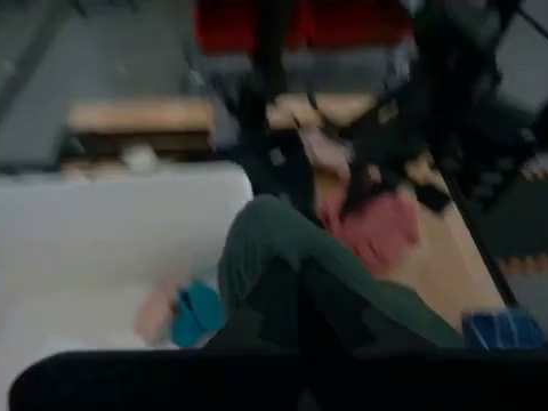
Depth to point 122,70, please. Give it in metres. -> I'd estimate 2.340m.
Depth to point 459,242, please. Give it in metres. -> I'd estimate 0.624m.
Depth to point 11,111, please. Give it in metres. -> I'd estimate 2.029m.
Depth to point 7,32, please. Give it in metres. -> I'd estimate 2.609m.
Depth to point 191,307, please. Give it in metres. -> I'd estimate 0.485m.
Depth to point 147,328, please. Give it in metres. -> I'd estimate 0.488m.
